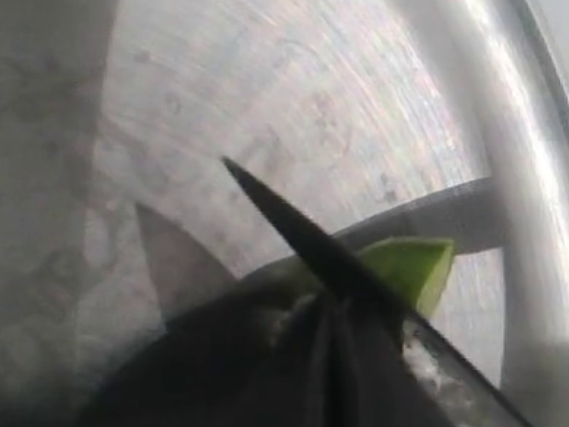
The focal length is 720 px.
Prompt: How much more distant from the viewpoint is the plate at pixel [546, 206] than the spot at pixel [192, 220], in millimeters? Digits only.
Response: 59

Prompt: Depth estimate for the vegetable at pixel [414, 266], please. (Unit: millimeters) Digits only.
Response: 138

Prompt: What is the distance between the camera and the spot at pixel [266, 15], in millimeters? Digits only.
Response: 129

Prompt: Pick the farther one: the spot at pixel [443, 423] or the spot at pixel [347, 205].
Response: spot at pixel [347, 205]

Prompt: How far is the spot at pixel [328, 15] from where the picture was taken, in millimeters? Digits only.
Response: 138

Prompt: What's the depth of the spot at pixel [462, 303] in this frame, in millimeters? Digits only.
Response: 155

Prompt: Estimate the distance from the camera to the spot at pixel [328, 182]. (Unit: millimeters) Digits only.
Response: 135

